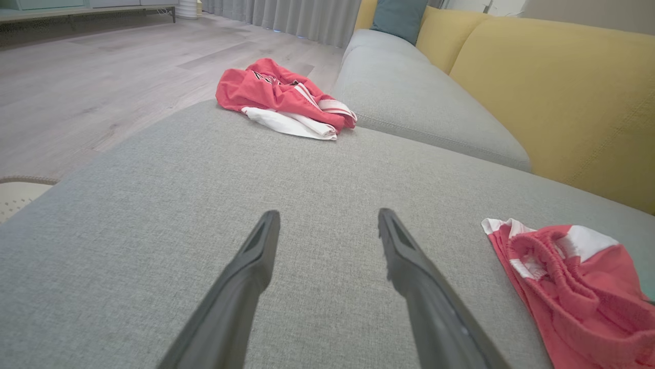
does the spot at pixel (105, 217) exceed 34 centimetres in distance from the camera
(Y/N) N.
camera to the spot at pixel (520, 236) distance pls ~21.4 centimetres.
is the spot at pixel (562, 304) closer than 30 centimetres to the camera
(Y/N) Y.
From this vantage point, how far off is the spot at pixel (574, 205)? ~36.9 centimetres.
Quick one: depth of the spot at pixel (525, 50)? ~84.1 centimetres.
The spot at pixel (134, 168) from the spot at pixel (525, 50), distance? ~117.3 centimetres.
